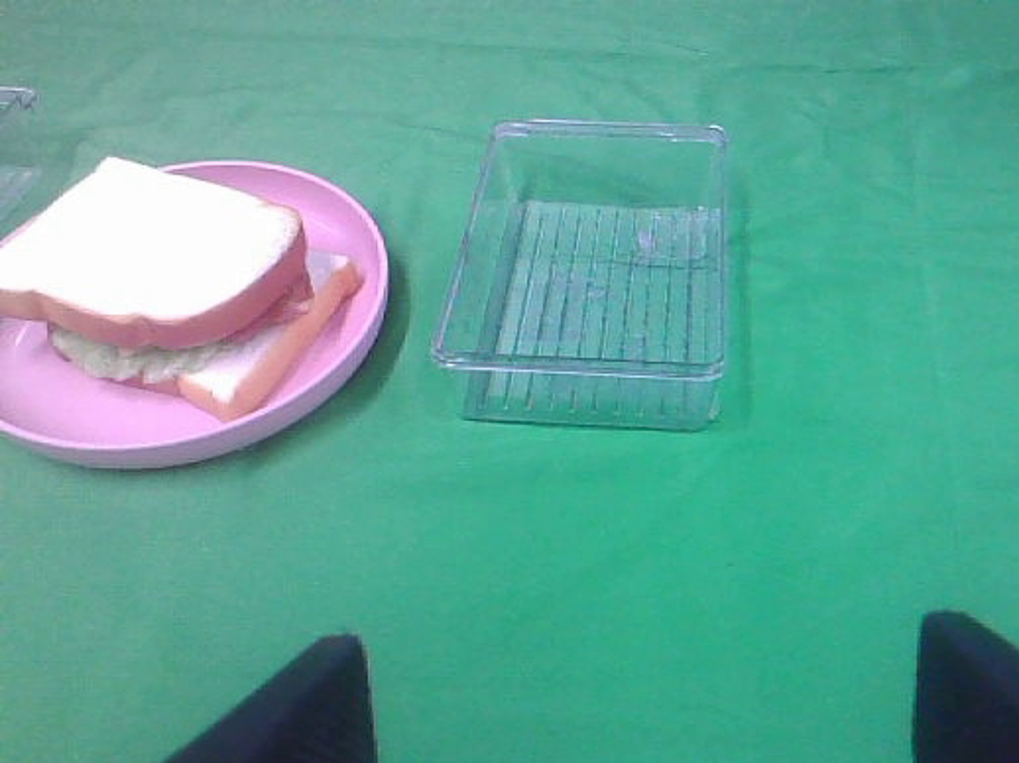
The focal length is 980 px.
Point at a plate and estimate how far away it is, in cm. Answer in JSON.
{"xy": [75, 417], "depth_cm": 46.1}
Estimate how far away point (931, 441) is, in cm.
46.1
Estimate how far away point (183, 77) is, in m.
0.665
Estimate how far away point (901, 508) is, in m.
0.436
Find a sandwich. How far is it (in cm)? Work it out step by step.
Pixel: (172, 284)
Edge pixels: (139, 384), (208, 183)
Apparent size = √((208 − 139)² + (384 − 183)²) = 213 px
Physical size ≈ 10.9 cm
Distance from the camera = focal length × physical size / apparent size = 980 × 10.9 / 213 = 50.2 cm
